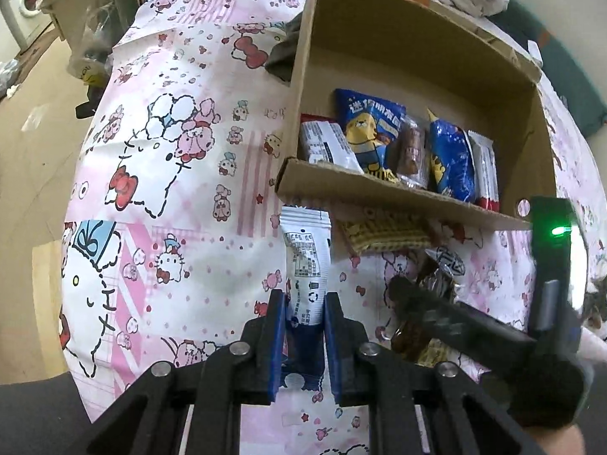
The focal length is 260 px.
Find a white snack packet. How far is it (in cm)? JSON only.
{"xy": [306, 228], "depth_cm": 11.8}
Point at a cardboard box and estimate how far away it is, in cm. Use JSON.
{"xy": [372, 35], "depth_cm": 20.0}
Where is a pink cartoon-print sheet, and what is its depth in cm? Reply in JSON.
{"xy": [174, 247], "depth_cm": 18.5}
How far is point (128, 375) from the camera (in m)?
0.14
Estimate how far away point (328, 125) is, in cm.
20.3
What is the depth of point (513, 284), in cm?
24.3
